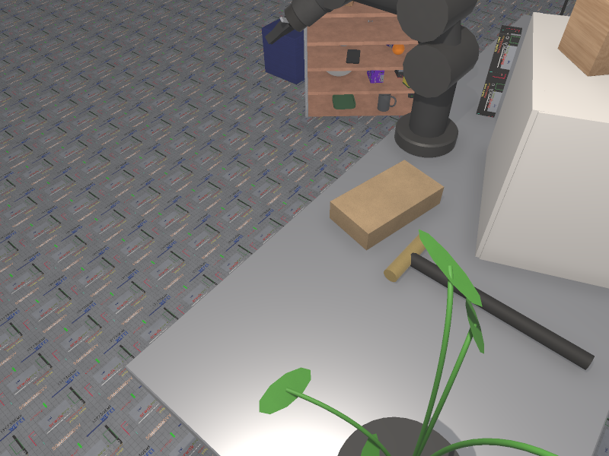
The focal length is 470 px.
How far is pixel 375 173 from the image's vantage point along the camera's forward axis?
3.248 feet

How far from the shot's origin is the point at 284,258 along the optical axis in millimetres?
838

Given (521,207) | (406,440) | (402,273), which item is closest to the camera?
(406,440)

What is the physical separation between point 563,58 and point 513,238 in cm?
28.2

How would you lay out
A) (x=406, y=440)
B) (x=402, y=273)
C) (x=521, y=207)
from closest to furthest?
(x=406, y=440), (x=521, y=207), (x=402, y=273)

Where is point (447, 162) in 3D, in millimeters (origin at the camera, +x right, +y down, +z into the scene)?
(308, -142, 1011)

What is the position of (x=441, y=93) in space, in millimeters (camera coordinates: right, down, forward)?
(274, -268, 936)

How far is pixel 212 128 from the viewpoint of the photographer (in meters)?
2.642

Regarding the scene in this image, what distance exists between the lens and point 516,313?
0.722 metres

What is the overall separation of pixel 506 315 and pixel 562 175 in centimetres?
22.5

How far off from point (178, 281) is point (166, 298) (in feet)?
0.290

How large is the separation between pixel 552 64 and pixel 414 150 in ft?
1.171

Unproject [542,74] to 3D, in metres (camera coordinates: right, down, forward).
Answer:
(0.341, -0.221, 0.671)

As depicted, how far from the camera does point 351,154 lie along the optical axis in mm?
2461

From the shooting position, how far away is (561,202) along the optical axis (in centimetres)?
69.2

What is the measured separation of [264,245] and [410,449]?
1.501ft

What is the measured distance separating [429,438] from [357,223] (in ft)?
1.331

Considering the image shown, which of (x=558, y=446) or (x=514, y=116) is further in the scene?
(x=514, y=116)

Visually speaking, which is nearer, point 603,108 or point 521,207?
point 603,108

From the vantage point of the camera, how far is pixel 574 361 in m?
0.679

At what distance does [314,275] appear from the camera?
81.0 centimetres

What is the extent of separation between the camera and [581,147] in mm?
623
